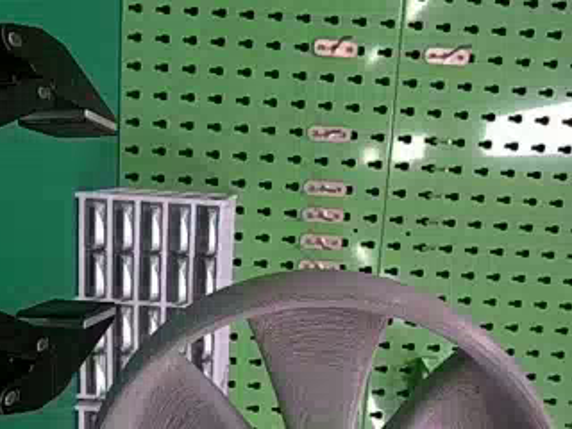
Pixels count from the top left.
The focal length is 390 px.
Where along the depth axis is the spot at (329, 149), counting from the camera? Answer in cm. ~71.1cm.
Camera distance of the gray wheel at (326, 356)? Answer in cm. ~23.4cm.
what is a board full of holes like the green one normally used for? hanging up tools and parts
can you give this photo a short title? gray wheel by a green pegboard
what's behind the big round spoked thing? a green pegboard and a white rack
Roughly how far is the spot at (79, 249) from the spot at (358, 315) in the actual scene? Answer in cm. ~48.9cm.
